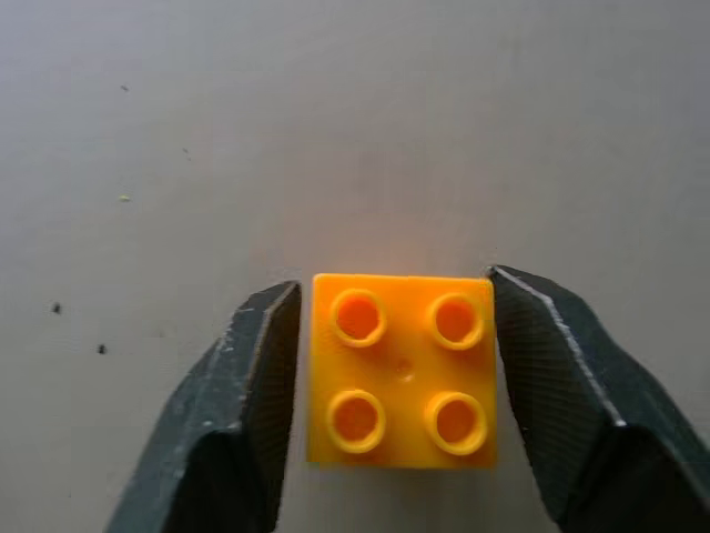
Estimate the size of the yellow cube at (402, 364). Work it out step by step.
Real span: about 3.6 cm
Opposite edges: (401, 466), (404, 277)
Apparent span = sqrt((404 - 401)^2 + (466 - 277)^2) = 189 px
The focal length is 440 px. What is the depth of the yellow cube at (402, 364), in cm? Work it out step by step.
Depth = focal length * real span / apparent span = 440 * 3.6 / 189 = 8.4 cm
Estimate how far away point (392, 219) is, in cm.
11.8
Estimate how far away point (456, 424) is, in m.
0.083
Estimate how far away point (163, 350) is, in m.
0.110
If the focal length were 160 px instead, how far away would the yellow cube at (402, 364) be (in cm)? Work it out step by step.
Depth = focal length * real span / apparent span = 160 * 3.6 / 189 = 3.0 cm
